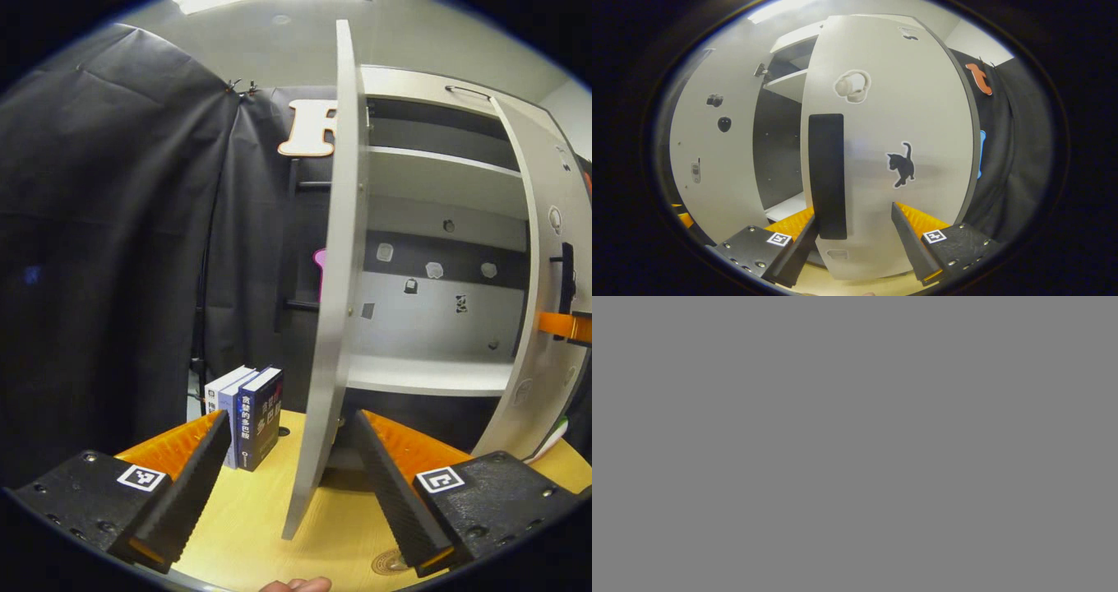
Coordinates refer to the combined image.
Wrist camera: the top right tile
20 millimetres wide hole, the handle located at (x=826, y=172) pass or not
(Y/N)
N

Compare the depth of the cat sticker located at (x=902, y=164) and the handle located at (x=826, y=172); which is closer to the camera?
the handle

